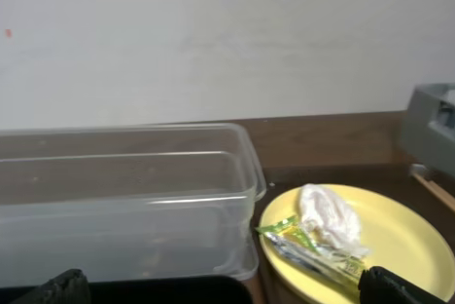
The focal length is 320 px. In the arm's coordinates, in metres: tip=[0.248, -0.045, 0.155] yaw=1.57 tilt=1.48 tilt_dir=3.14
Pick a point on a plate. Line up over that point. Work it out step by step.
Plate: pixel (409, 247)
Spot straight below the gripper: below the image
Error right in the image ≈ 0.203 m
Error up in the image ≈ 0.178 m
Image right, in the arm's axes = (cos(yaw), sin(yaw)) = (cos(1.57), sin(1.57)) = (0.001, 1.000)
Image up, in the arm's axes = (-sin(yaw), cos(yaw)) = (-1.000, 0.001)
Move = error right · image right + error up · image up = 0.203 · (0.001, 1.000) + 0.178 · (-1.000, 0.001) = (-0.178, 0.203) m
New position = tip + move = (0.248, -0.045) + (-0.178, 0.203) = (0.070, 0.158) m
Length of the move = √((-0.178)² + 0.203²) = 0.270 m
Lined up already (within 0.02 m)? 0.270 ≥ 0.02, so no
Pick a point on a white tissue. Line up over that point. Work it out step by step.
White tissue: pixel (330, 217)
Spot straight below the gripper: below the image
Error right in the image ≈ 0.120 m
Error up in the image ≈ 0.200 m
Image right, in the arm's axes = (cos(yaw), sin(yaw)) = (cos(1.57), sin(1.57)) = (0.001, 1.000)
Image up, in the arm's axes = (-sin(yaw), cos(yaw)) = (-1.000, 0.001)
Move = error right · image right + error up · image up = 0.120 · (0.001, 1.000) + 0.200 · (-1.000, 0.001) = (-0.200, 0.120) m
New position = tip + move = (0.248, -0.045) + (-0.200, 0.120) = (0.048, 0.075) m
Length of the move = √((-0.200)² + 0.120²) = 0.233 m
Lined up already (within 0.02 m)? 0.233 ≥ 0.02, so no
